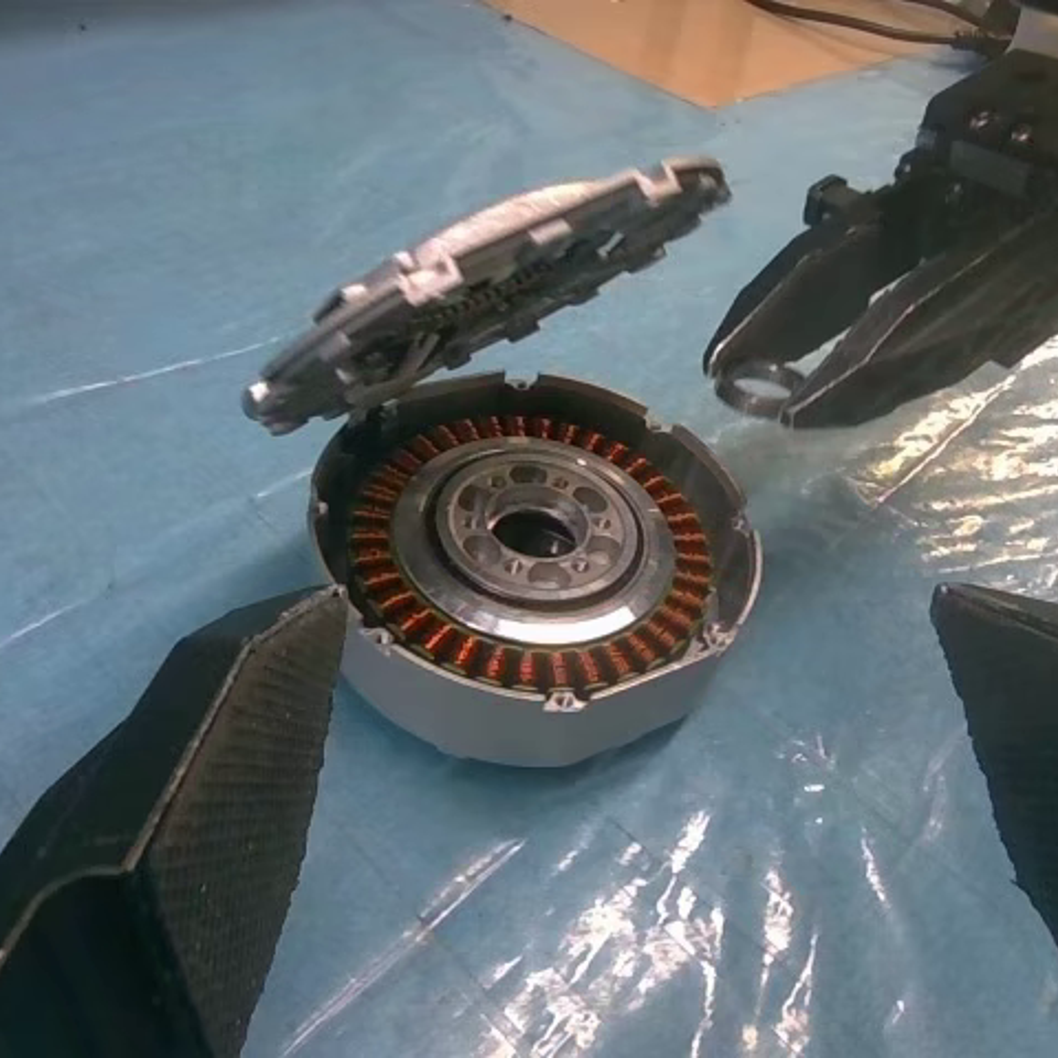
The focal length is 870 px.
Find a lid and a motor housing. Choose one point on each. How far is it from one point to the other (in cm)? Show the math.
Lid: at (490, 285), depth ≈ 14.4 cm
Motor housing: at (536, 563), depth ≈ 17.4 cm
Difference in the image plane ≈ 4.8 cm
Depth difference = 17.4 - 14.4 = 3.0 cm
Total distance = sqrt(difference in the image plane^2 + depth difference^2) = sqrt(4.8^2 + 3.0^2) = 5.7 cm
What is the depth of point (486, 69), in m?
0.468
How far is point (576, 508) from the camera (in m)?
0.186
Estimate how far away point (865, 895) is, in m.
0.176
